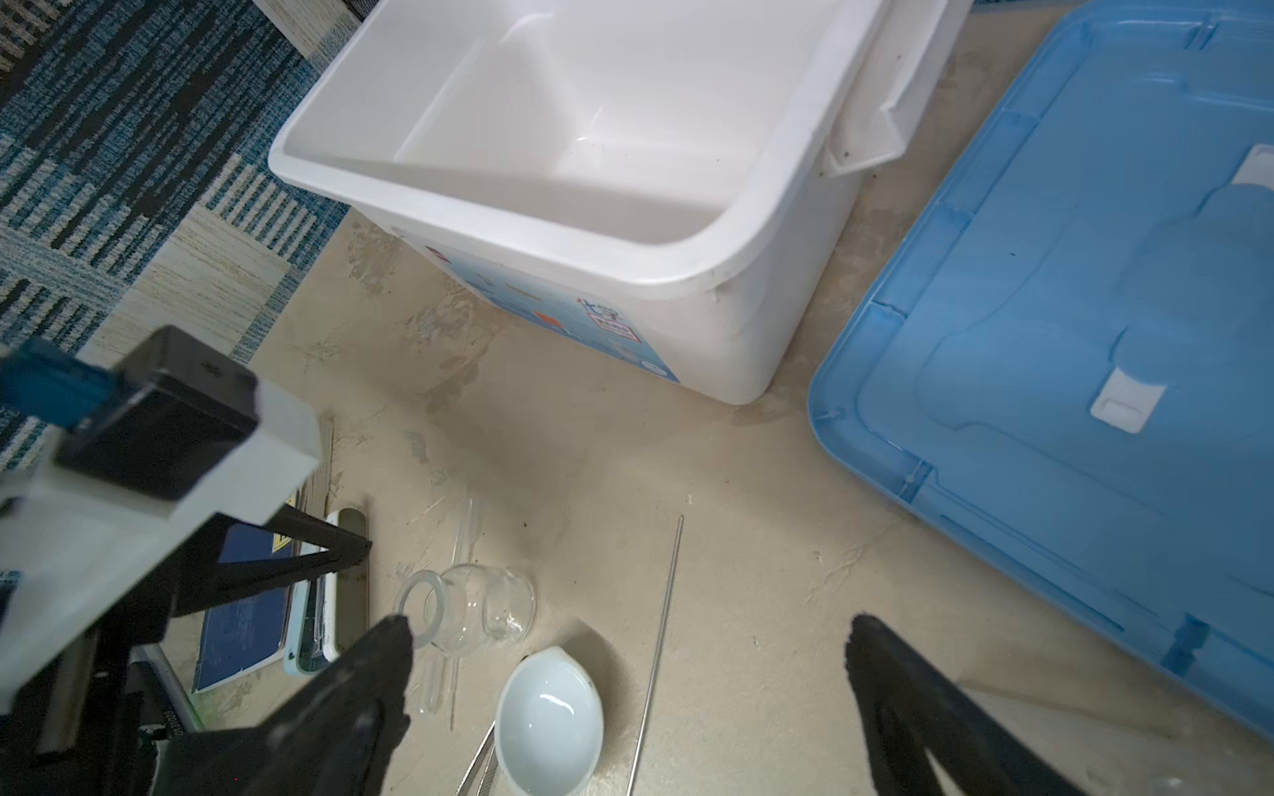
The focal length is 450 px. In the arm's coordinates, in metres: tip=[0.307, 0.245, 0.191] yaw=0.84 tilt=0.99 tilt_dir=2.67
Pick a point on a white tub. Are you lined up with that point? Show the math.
White tub: at (689, 266)
Going straight down, the gripper lands at: (746, 641)
Gap right in the picture ≈ 0.020 m, ignoring height (the point only appears left of the landing spot because of the viewpoint)
Gap up in the picture ≈ 0.090 m
Picture right, in the arm's axes = (cos(yaw), sin(yaw)) = (cos(0.84), sin(0.84)) = (0.667, 0.745)
Picture up, in the arm's axes = (-sin(yaw), cos(yaw)) = (-0.745, 0.667)
Move = gap right × picture right + gap up × picture up = 0.020 × (0.667, 0.745) + 0.090 × (-0.745, 0.667) = (-0.054, 0.075) m
Goal = tip + move = (0.307, 0.245) + (-0.054, 0.075) = (0.253, 0.320) m
Length of the move = √((-0.054)² + 0.075²) = 0.092 m
Lined up (within 0.02 m)? 0.092 ≥ 0.02, so no
